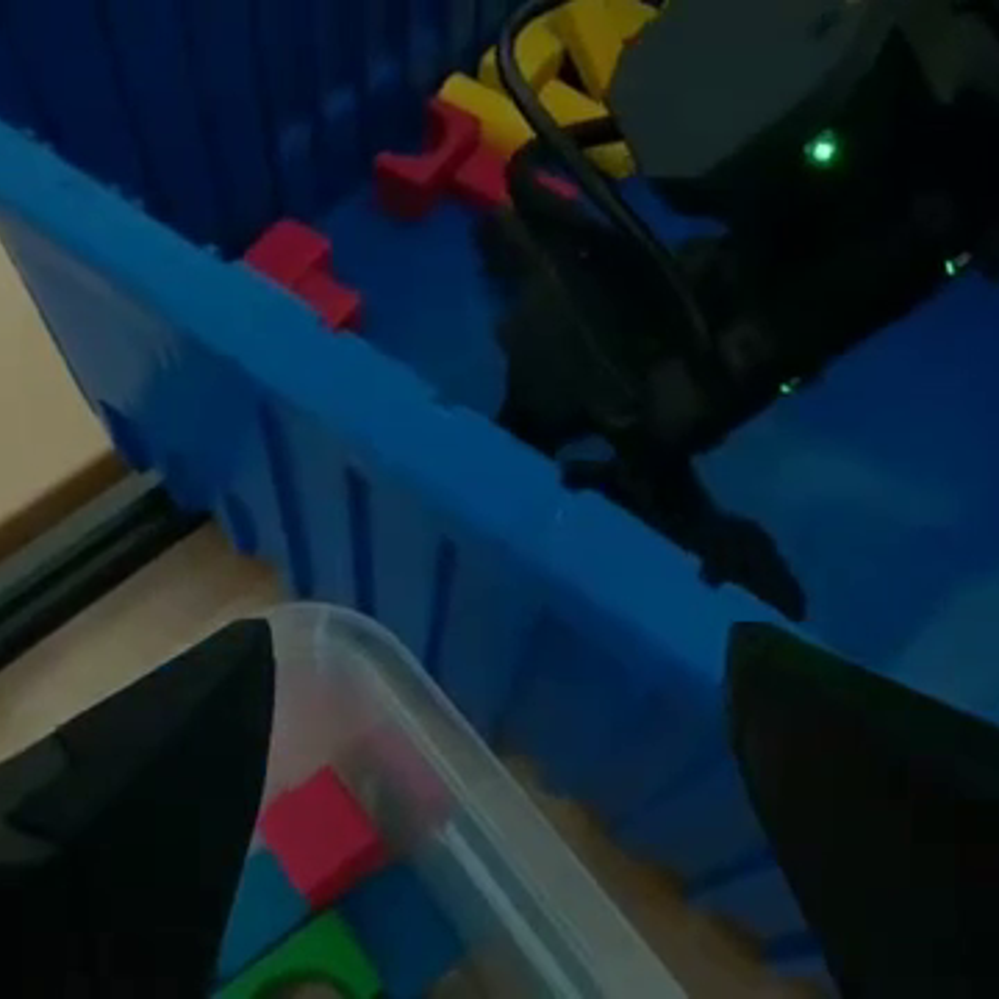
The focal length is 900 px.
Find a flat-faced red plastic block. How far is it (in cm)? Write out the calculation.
Pixel: (320, 833)
Edges: (288, 792), (354, 884)
Apparent size = √((354 − 288)² + (884 − 792)²) = 113 px
Actual size ≈ 3.7 cm
Depth = focal length × actual size ÷ apparent size = 900 × 3.7 ÷ 113 = 29.5 cm
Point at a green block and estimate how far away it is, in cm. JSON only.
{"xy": [320, 953], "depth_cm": 28.8}
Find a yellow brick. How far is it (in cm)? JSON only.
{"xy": [548, 51], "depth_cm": 48.7}
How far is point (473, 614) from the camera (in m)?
0.242
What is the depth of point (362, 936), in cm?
30.0
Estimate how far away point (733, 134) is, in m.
0.212
